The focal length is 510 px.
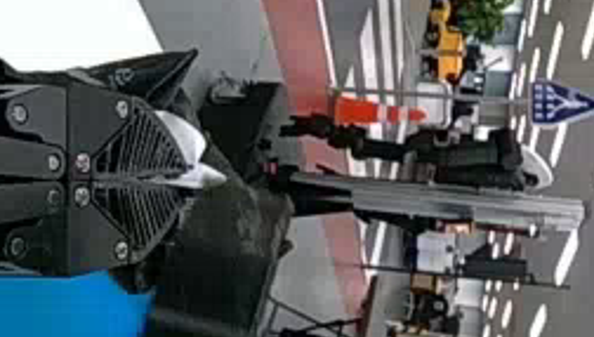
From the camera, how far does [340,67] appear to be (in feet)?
14.11

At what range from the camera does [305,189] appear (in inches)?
81.54

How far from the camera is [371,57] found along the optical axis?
17.651 ft

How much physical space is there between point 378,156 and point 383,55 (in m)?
4.35

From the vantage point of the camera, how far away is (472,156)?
1813 millimetres

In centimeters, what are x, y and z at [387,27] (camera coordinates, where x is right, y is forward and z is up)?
(110.2, 609.5, 170.4)

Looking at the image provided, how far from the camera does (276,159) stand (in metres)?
2.11

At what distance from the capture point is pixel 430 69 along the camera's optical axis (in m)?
9.21

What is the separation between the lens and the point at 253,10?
263.5cm

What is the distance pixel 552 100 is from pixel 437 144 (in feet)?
7.09

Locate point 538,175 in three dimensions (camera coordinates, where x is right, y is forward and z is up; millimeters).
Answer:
(959, 1940, -27)

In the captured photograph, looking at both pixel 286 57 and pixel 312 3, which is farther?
pixel 312 3

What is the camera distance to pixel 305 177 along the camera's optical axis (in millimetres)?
2096

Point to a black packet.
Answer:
(154, 78)

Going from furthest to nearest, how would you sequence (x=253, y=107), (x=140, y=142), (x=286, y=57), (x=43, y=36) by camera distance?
1. (x=286, y=57)
2. (x=253, y=107)
3. (x=43, y=36)
4. (x=140, y=142)

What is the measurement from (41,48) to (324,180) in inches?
65.55

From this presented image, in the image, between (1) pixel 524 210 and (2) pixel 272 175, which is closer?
(1) pixel 524 210

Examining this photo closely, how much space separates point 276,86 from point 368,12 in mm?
3392
